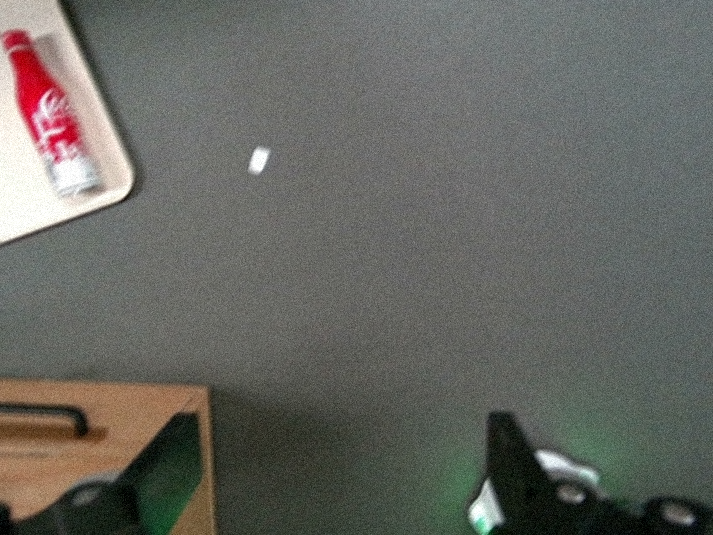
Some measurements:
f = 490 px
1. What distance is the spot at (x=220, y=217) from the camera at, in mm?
626 mm
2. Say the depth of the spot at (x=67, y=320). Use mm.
663 mm
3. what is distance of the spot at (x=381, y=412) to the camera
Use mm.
681 mm
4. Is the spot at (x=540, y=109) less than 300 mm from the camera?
nope
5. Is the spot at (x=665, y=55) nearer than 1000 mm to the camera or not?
yep
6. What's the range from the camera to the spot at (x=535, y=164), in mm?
600 mm
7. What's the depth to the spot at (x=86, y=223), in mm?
634 mm
